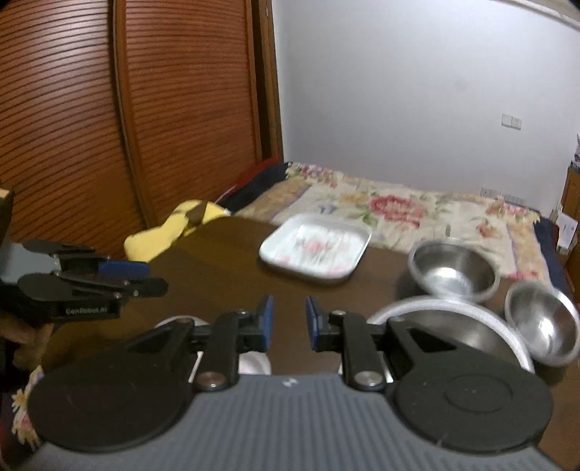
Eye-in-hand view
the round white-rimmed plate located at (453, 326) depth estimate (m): 0.211
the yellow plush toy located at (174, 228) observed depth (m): 0.617
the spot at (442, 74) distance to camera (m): 1.384
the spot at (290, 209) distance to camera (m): 1.096
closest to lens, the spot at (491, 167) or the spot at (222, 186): spot at (222, 186)
